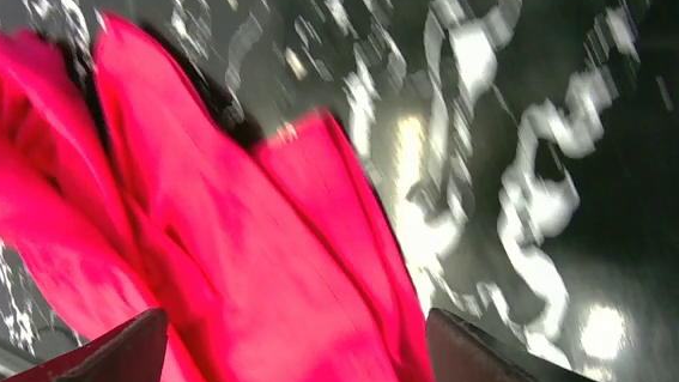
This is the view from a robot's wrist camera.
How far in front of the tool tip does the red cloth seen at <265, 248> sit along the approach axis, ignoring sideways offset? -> 8.5 centimeters
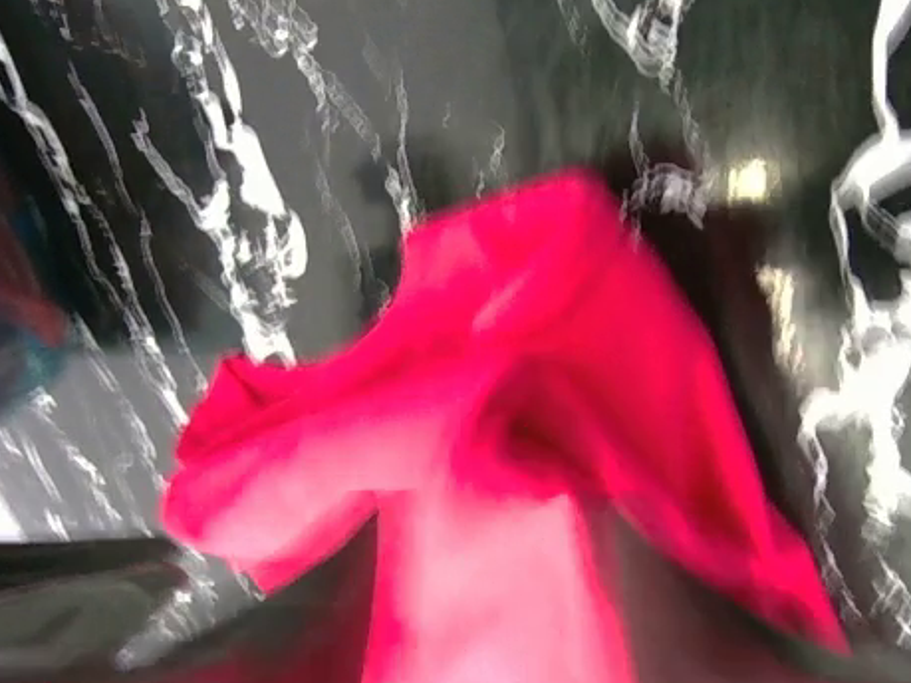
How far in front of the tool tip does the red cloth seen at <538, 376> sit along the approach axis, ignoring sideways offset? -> 3.2 centimeters
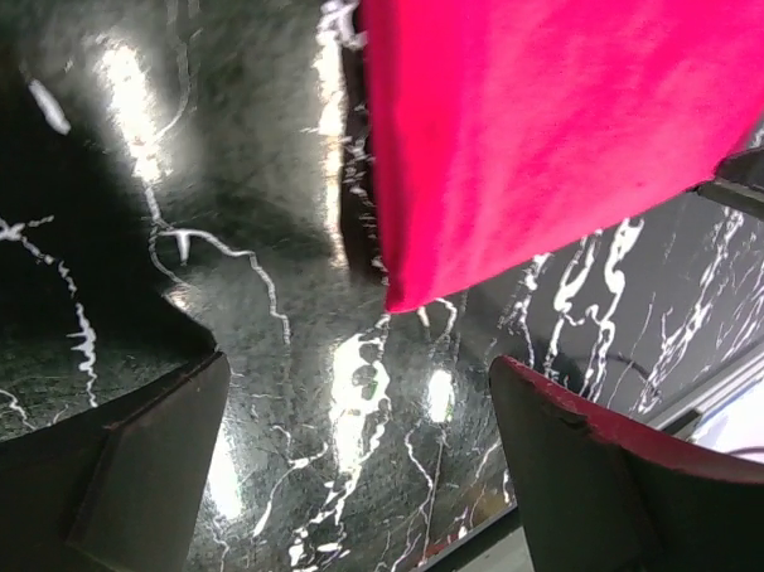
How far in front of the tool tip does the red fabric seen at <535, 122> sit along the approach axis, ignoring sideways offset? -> 6.5 centimeters
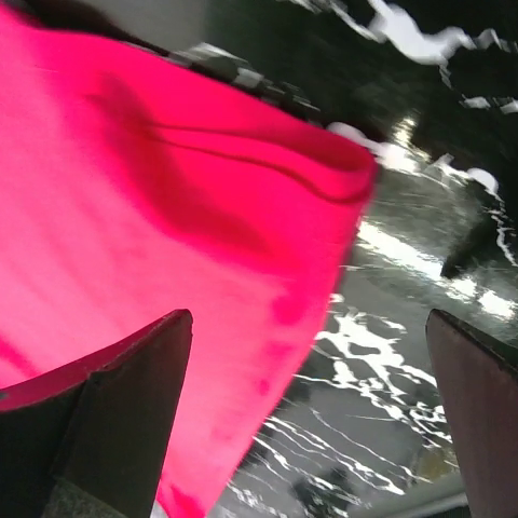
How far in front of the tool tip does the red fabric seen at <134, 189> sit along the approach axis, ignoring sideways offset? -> 5.7 centimeters
